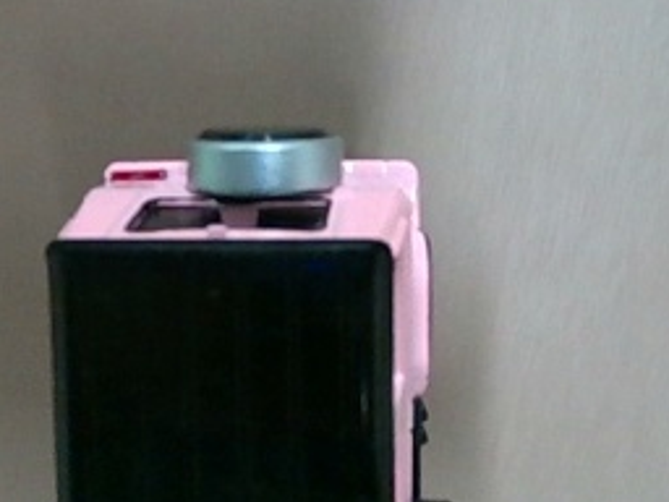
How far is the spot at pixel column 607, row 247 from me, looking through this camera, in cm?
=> Roughly 19.0 centimeters
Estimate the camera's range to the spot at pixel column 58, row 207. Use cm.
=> Roughly 19.1 centimeters
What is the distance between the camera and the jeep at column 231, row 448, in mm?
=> Roughly 117 millimeters
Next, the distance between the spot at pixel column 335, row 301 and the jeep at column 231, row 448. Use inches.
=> Roughly 0.8 inches
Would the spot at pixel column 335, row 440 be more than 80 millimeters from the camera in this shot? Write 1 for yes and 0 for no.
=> 1
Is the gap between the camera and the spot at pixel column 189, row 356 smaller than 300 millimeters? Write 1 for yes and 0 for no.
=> 1
